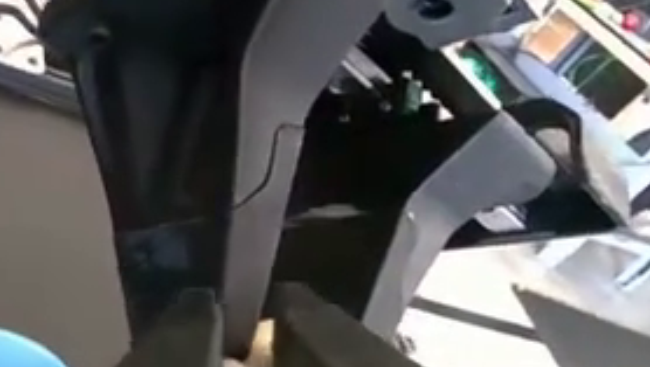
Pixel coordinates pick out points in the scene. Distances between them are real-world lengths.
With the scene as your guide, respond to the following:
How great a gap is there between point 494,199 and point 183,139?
0.232ft

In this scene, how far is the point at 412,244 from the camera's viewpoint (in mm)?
152

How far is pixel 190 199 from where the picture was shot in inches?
4.73

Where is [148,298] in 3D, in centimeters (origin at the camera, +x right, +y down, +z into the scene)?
(-2.9, 1.9, 12.1)

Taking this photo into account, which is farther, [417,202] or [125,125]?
[417,202]

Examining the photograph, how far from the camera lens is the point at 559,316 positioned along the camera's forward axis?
3096 millimetres

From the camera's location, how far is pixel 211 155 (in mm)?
119

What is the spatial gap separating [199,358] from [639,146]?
3715mm

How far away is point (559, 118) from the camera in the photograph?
18.6 centimetres

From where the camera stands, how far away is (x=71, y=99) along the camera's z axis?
1.988ft

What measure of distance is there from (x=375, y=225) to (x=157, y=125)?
1.83 inches

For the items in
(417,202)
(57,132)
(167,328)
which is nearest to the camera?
(167,328)

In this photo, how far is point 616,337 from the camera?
326.3 cm

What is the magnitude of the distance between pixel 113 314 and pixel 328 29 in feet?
1.242

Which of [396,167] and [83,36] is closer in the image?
[83,36]

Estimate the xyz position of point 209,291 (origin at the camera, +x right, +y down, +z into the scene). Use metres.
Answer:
(-0.016, 0.015, 0.104)

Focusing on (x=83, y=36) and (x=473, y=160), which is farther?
(x=473, y=160)

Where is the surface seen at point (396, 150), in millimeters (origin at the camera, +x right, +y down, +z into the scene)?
(13, -6, 159)

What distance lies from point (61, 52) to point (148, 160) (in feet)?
0.096

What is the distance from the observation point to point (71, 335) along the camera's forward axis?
425 millimetres

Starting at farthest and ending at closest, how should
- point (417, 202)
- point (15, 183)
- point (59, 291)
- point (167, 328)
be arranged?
point (15, 183) > point (59, 291) > point (417, 202) > point (167, 328)

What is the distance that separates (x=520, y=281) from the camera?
10.307ft

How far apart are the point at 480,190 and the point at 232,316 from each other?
0.222 feet
